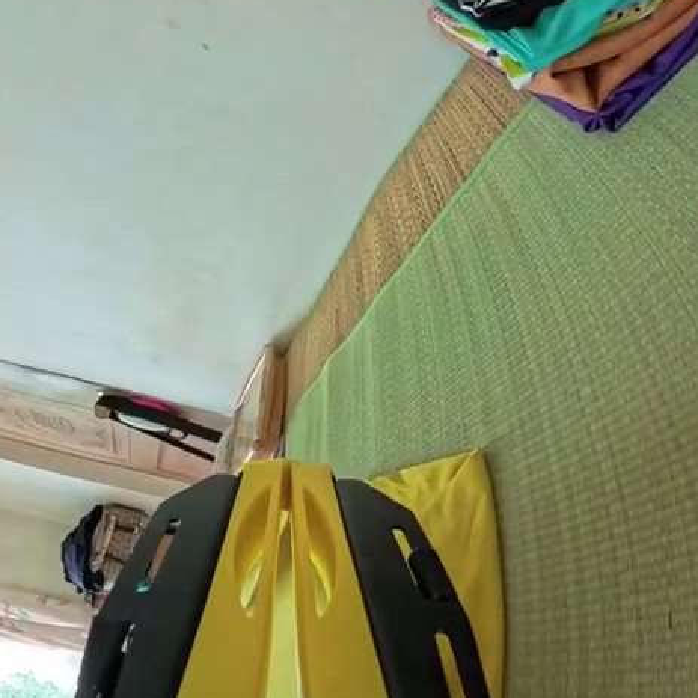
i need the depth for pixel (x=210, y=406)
~1645 millimetres

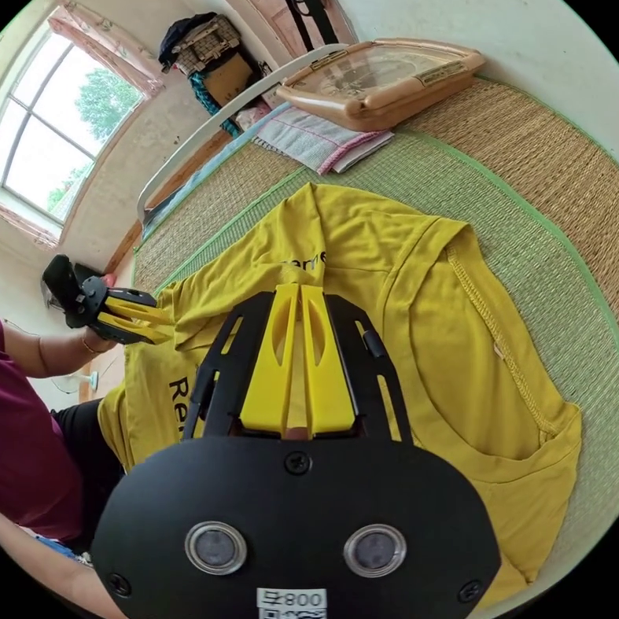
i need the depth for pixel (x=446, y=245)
~215 millimetres

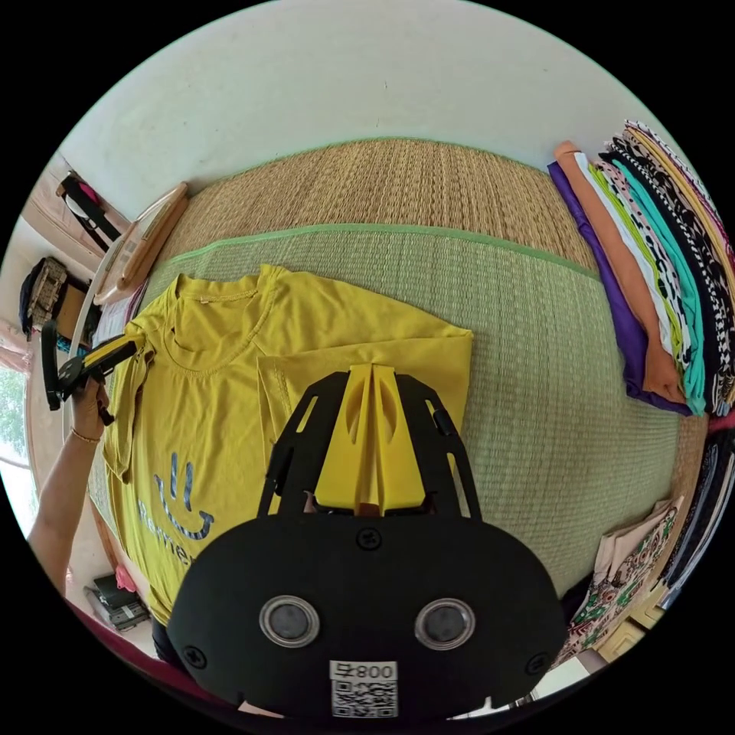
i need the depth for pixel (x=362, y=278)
~250 millimetres

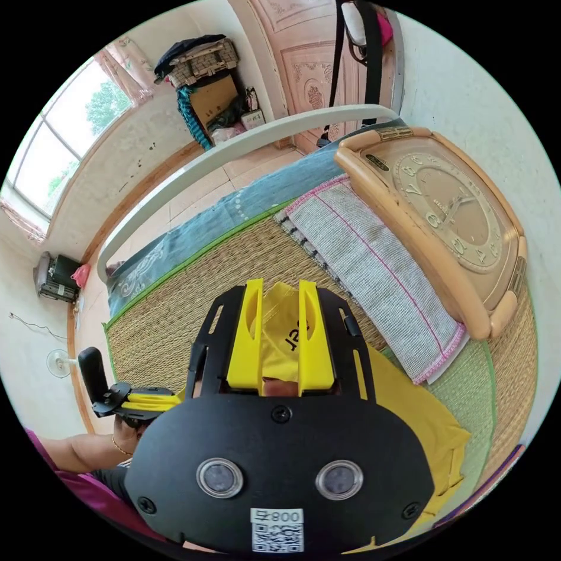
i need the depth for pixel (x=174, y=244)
~332 millimetres

